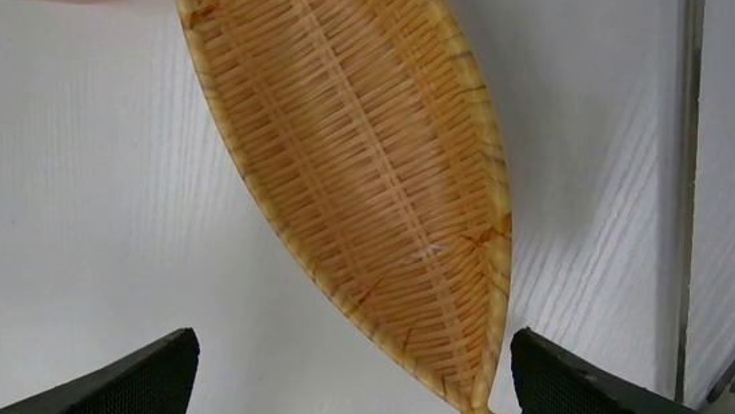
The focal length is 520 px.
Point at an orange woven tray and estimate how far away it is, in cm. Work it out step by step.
Position in the image: (352, 143)
Edges: (272, 226), (500, 131)
Size in the image = √((500 - 272)² + (226 - 131)²) = 247 px
Real size ≈ 10.2 cm
Depth = focal length · real size / size in the image = 520 · 10.2 / 247 = 21.5 cm
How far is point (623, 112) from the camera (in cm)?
20.2
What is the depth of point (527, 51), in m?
0.20
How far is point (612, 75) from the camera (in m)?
0.20
